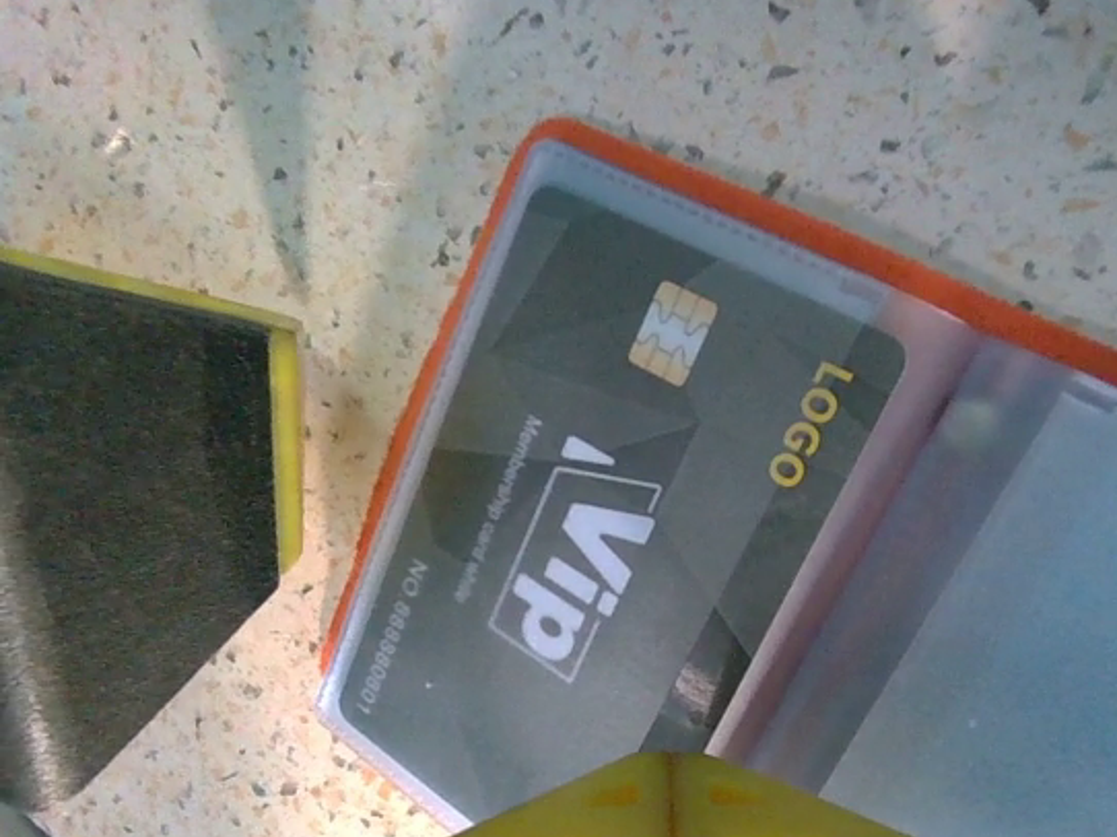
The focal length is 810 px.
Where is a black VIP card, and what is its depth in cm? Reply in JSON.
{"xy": [662, 415], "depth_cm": 10.8}
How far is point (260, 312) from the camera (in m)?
0.11
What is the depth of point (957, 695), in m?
0.10
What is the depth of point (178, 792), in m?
0.16
